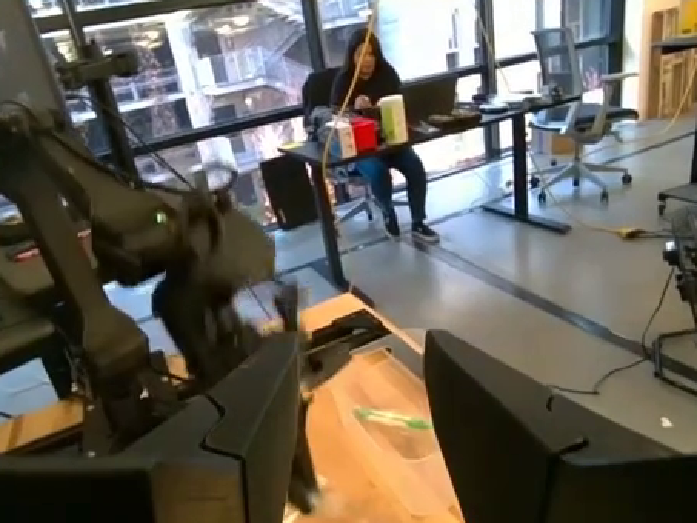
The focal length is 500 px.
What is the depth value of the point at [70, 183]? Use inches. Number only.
16.8
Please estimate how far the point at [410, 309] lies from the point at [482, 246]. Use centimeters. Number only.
83.1
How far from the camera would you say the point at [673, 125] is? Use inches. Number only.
190.9
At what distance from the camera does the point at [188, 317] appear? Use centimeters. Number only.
36.9
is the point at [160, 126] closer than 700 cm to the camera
yes
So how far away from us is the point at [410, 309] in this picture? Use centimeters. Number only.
256.7
